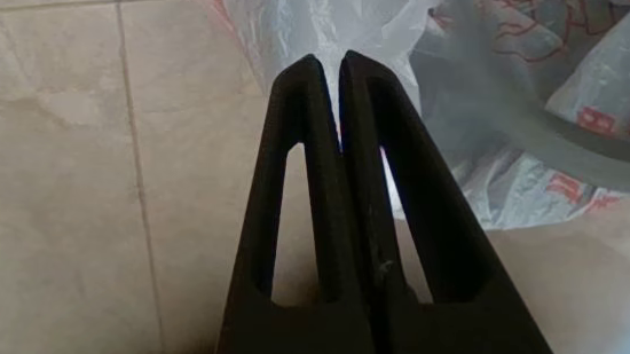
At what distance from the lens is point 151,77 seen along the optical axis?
0.592 m

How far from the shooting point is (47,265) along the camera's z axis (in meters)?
0.676

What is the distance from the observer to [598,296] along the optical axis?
0.853 m

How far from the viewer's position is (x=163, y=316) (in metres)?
0.731

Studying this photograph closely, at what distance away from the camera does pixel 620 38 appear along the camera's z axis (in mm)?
346

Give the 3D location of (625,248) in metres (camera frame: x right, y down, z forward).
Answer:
(0.331, 0.074, 0.828)

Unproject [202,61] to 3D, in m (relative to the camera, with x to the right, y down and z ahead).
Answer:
(-0.092, -0.094, 0.592)

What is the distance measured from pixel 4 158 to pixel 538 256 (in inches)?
21.48

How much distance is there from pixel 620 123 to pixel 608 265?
52.5cm

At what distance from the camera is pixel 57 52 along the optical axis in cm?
56.9

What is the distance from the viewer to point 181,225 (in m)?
0.678

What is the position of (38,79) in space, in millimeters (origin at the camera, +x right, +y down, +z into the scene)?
(-223, -78, 579)

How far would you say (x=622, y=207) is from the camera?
31.55 inches

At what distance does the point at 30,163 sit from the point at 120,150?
0.077 meters

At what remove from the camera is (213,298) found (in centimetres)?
73.5
